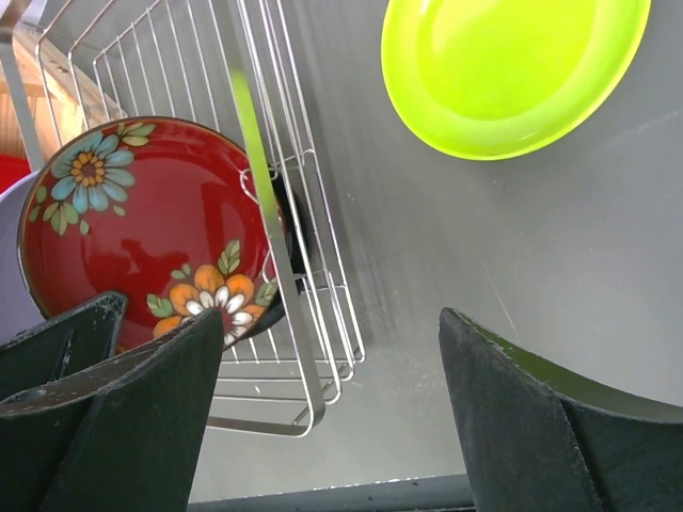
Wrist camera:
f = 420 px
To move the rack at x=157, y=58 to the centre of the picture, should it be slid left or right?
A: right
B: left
A

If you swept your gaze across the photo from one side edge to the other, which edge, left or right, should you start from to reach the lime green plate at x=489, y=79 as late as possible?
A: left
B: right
A

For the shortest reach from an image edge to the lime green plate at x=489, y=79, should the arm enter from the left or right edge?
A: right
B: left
A

